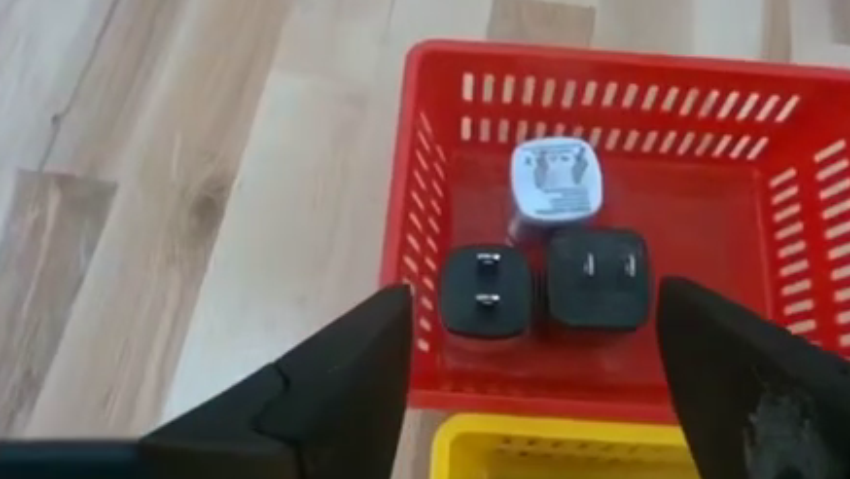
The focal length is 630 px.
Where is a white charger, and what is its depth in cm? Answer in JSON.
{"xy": [555, 168], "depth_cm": 21.2}
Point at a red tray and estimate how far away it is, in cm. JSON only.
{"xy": [738, 145], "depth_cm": 24.1}
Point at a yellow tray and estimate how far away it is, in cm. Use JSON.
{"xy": [516, 460], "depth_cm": 19.3}
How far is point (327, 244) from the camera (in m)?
0.238
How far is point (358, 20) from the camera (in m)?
0.275
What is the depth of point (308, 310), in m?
0.229
